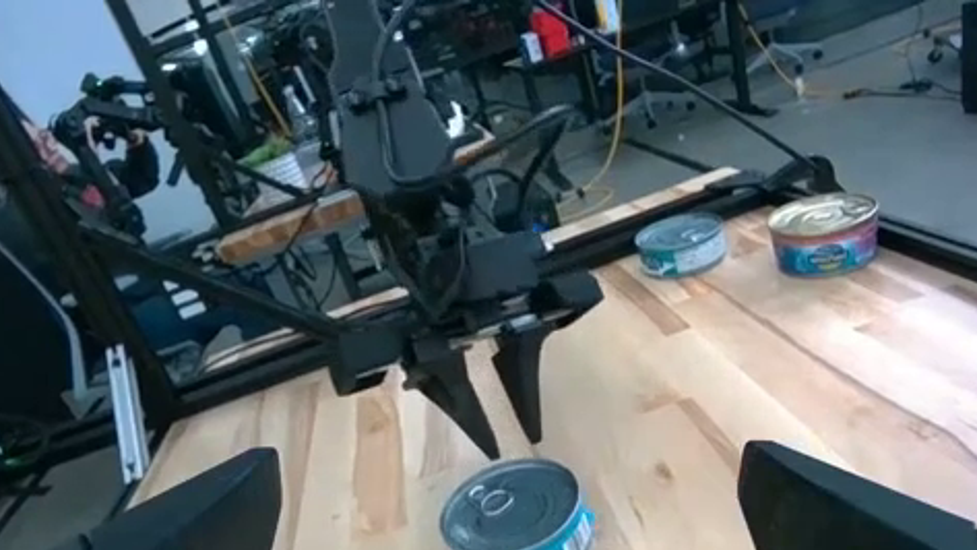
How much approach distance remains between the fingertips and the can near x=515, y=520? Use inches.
roughly 9.3 in

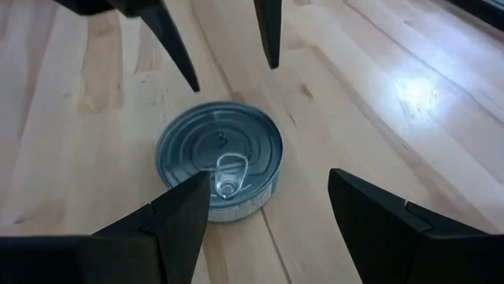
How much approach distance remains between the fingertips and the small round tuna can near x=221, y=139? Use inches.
roughly 3.0 in

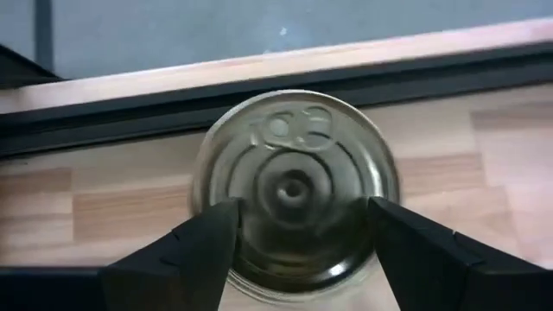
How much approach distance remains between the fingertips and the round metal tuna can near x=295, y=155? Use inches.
roughly 0.5 in

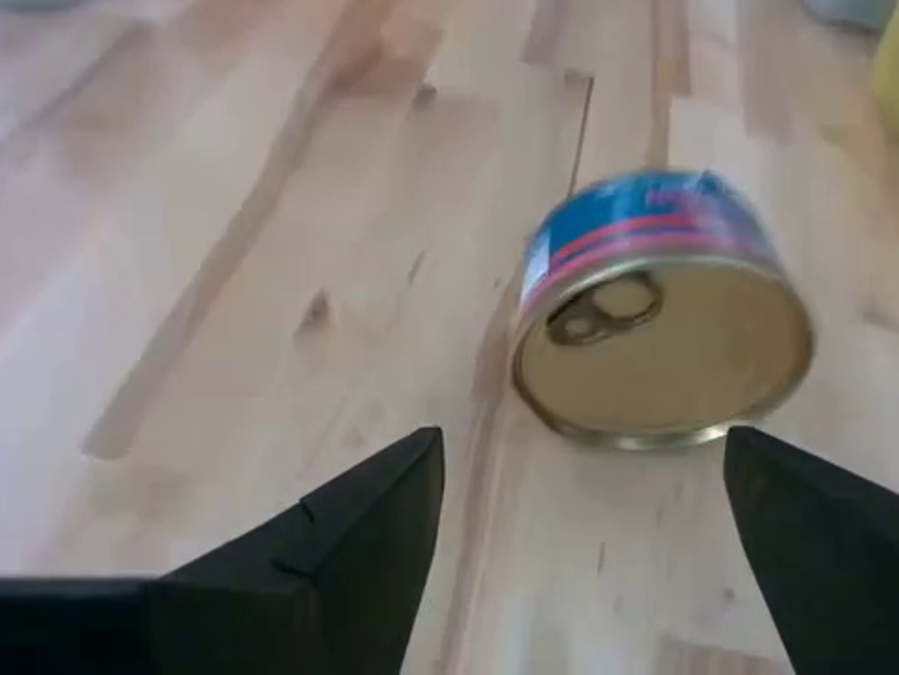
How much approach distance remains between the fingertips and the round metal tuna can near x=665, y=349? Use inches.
roughly 2.6 in

